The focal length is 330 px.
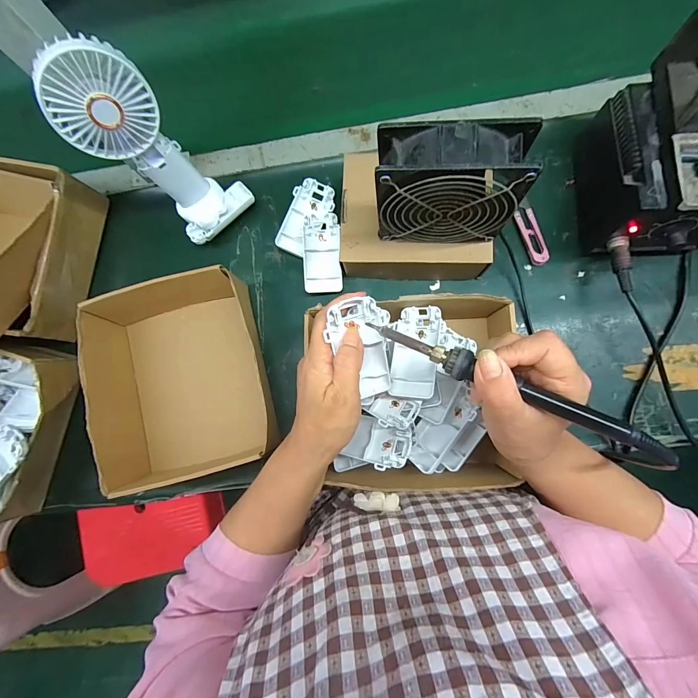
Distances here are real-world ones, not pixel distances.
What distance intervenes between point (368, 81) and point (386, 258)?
35.8cm

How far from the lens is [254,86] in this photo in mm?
495

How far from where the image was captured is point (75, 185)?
1.301 ft

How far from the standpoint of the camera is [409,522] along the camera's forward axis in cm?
26.1

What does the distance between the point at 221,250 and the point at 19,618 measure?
1.05 m

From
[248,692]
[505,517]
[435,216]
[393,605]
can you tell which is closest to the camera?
[248,692]

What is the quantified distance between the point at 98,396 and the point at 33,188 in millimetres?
338

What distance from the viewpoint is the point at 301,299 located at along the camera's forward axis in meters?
0.42

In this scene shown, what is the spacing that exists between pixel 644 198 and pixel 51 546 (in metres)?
1.34

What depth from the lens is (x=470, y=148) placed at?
24.2 cm

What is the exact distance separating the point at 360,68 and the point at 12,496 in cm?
73.0

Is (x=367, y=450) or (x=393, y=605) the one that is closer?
(x=393, y=605)

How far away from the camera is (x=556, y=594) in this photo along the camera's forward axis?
20.3cm

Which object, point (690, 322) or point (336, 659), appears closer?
point (336, 659)

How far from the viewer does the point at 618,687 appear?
162mm

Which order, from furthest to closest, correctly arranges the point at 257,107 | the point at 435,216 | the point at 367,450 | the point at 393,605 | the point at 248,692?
the point at 257,107 → the point at 367,450 → the point at 435,216 → the point at 393,605 → the point at 248,692

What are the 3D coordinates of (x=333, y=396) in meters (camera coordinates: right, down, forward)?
(-0.012, 0.038, 0.264)

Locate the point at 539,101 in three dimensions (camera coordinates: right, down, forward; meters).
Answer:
(0.237, -0.308, 0.418)

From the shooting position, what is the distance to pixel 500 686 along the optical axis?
164mm

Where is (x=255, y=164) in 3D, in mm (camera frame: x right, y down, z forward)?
(-122, -242, 438)

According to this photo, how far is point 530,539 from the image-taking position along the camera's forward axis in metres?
0.23

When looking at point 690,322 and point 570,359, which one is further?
point 690,322

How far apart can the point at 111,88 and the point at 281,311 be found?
0.25m
